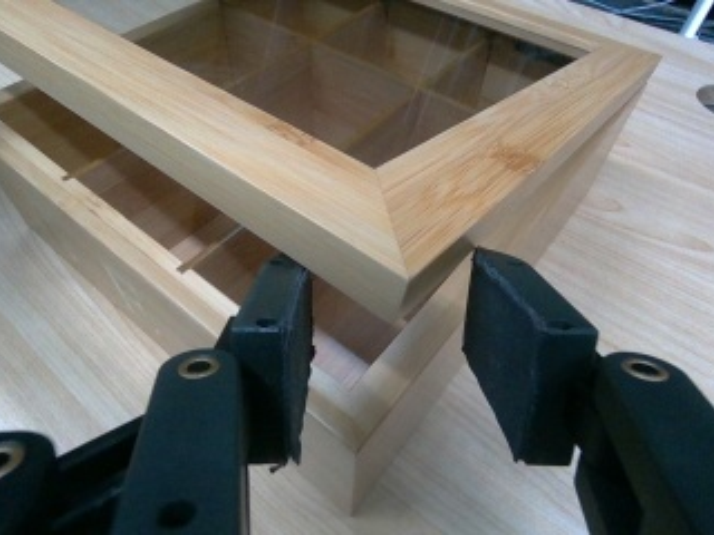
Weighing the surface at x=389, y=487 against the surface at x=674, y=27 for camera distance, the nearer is the surface at x=389, y=487.
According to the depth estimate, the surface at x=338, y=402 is 13 cm from the camera.
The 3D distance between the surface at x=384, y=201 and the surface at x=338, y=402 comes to 6 cm.
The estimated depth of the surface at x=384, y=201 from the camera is 10 cm.
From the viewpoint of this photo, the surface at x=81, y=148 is 25 cm away.
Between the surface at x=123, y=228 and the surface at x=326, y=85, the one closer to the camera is the surface at x=123, y=228.
